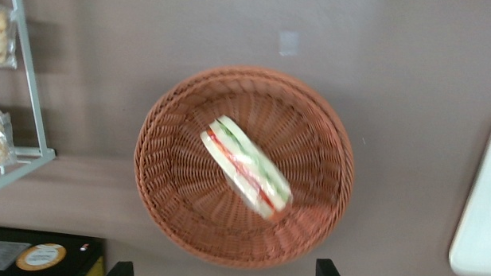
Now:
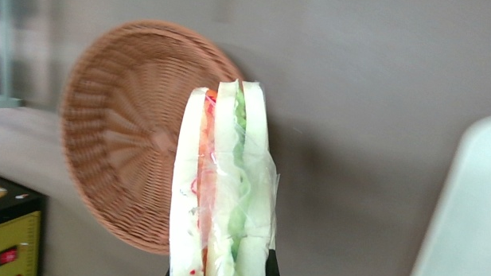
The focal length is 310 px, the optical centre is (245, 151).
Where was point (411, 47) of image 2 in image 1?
[454, 65]
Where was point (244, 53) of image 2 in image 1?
[312, 81]
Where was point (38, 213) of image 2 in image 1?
[101, 258]
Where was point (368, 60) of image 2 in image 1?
[421, 79]
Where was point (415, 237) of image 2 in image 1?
[458, 206]
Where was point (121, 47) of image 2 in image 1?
[198, 91]
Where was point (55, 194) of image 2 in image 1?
[113, 235]
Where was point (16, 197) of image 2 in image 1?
[81, 250]
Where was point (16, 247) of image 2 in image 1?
out of view
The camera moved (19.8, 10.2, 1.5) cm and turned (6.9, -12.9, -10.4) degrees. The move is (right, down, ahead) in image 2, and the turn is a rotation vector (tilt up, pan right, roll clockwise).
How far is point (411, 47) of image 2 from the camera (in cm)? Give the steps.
Same point in image 1: (454, 65)
Lens distortion: small
Without the rotation = (454, 65) rotated by (-6.9, 12.9, 10.4) degrees = (582, 143)
Disparity in x = 582 - 411 = 171 px
Pixels from centre = 582 - 245 = 337 px
Depth = (focal length × move right - pixels from centre × move ahead) / disparity = (310 × 19.8 - 337 × 1.5) / 171 = (6138 - 505.5) / 171 = 5632.5 / 171 = 32.9 cm
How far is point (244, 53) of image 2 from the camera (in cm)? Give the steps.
Same point in image 1: (312, 81)
Lens distortion: small
Without the rotation = (312, 81) rotated by (-6.9, 12.9, 10.4) degrees = (397, 136)
Disparity in x = 397 - 244 = 153 px
Pixels from centre = 397 - 245 = 152 px
Depth = (focal length × move right - pixels from centre × move ahead) / disparity = (310 × 19.8 - 152 × 1.5) / 153 = (6138 - 228) / 153 = 5910 / 153 = 38.6 cm
